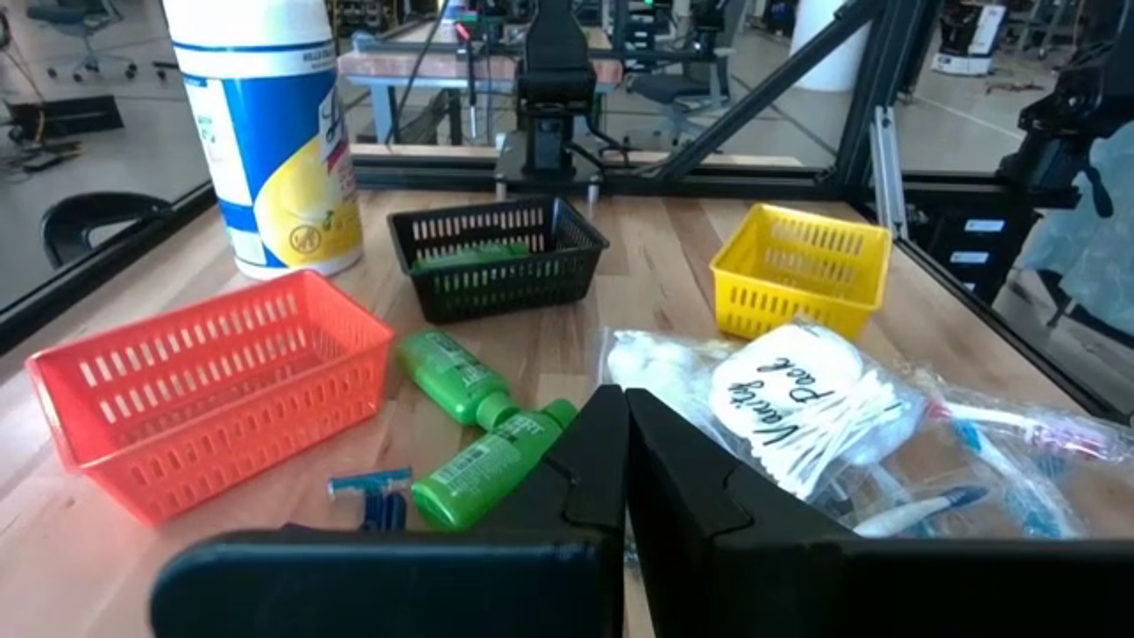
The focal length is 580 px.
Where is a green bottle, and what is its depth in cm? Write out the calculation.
Location: (458, 381)
Edge pixels: (436, 402), (475, 359)
Apparent size = √((475 − 436)² + (402 − 359)²) = 58 px
True size ≈ 3.6 cm
Depth = focal length × true size / apparent size = 580 × 3.6 / 58 = 36.0 cm
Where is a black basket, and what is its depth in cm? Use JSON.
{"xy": [544, 277], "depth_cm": 44.9}
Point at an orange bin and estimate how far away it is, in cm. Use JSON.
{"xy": [195, 396], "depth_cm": 35.6}
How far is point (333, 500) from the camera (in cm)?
29.6
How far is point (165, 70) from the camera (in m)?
4.839
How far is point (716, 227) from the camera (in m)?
0.626
